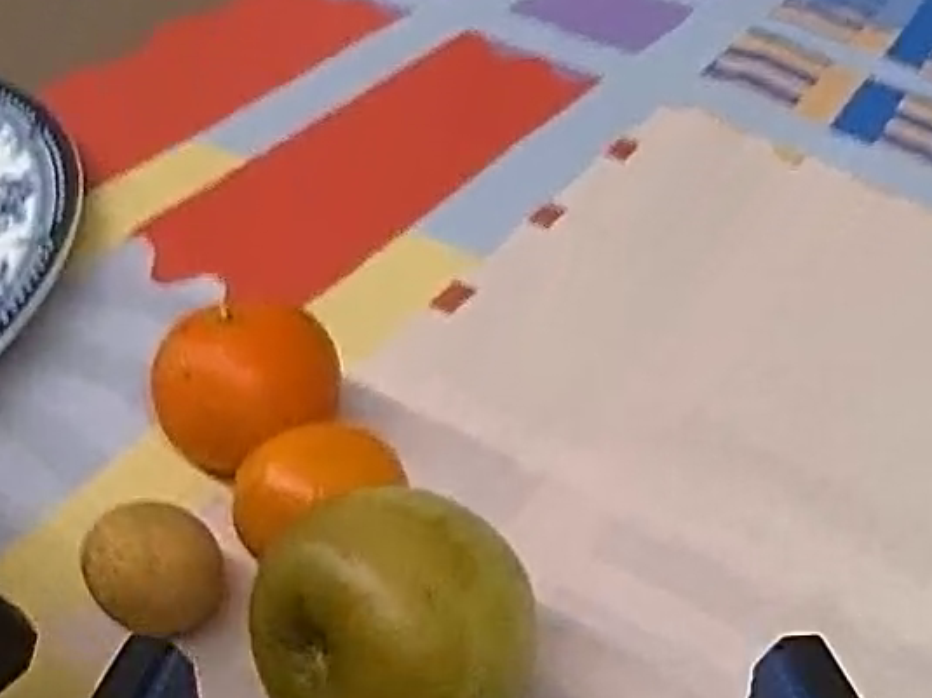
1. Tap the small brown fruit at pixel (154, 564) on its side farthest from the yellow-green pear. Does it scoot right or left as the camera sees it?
Right.
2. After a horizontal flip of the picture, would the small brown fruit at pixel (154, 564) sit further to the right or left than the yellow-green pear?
Right.
